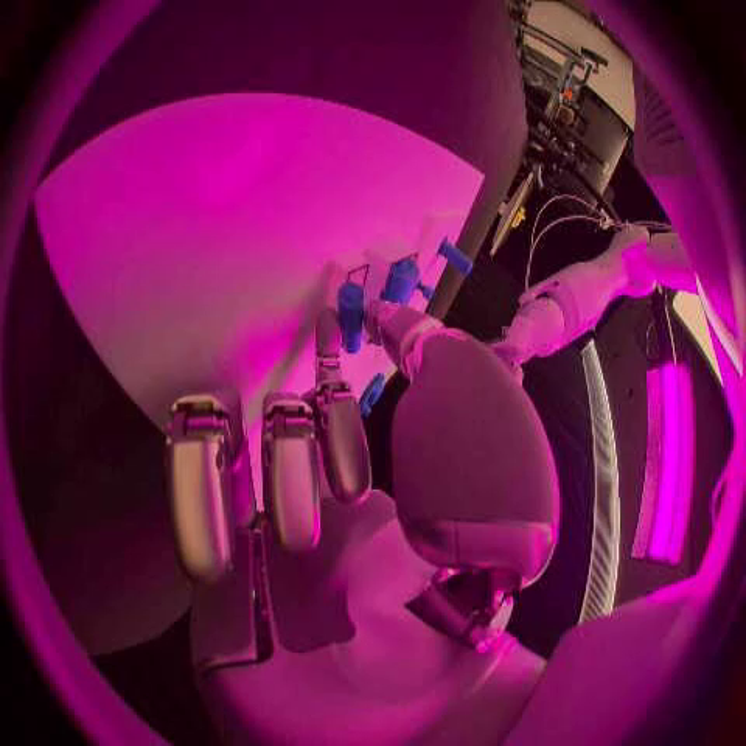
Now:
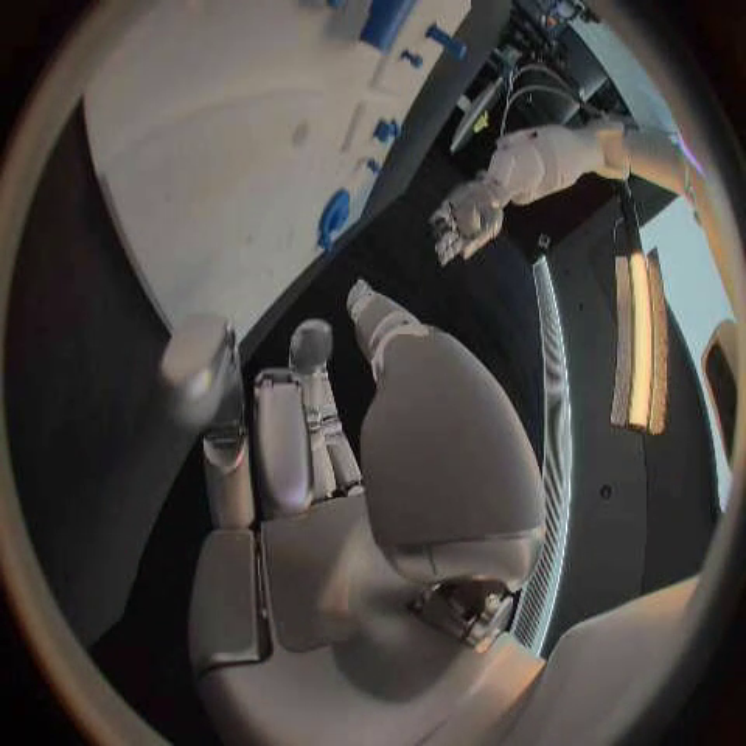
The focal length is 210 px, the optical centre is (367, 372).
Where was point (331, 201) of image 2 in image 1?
[369, 386]
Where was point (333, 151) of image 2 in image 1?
[365, 372]
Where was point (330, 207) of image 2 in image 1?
[368, 390]
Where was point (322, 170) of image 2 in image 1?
[357, 385]
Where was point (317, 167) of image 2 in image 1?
[353, 387]
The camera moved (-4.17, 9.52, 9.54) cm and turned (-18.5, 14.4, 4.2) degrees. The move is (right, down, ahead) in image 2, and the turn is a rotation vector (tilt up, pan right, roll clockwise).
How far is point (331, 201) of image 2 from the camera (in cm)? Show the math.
In image 1: (369, 386)
Lens distortion: too large to triangulate
Depth by eye ~ 24.4 cm
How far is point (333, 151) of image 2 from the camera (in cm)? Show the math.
In image 1: (365, 372)
Lens distortion: too large to triangulate
Depth by eye ~ 17.0 cm
